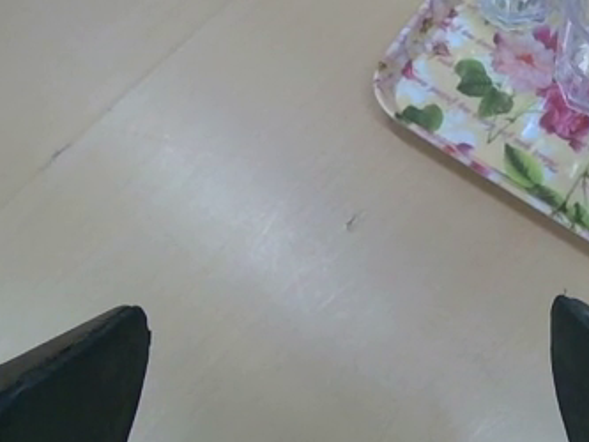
**Question:** Is the spot at (27, 195) at less than 60 centimetres from the camera? Answer in JSON.
**Answer:** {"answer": true}

**Question:** Estimate the camera's range to the spot at (565, 190). (Unit: cm) Answer in JSON.
**Answer:** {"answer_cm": 32.3}

**Question:** Next: depth of the spot at (207, 259) minus depth of the spot at (506, 441). (Unit: cm) Answer in JSON.
**Answer:** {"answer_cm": 4.8}

**Question:** How far away does the spot at (207, 101) sit from the point where this was shot (cm)? Answer in JSON.
**Answer:** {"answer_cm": 37.1}

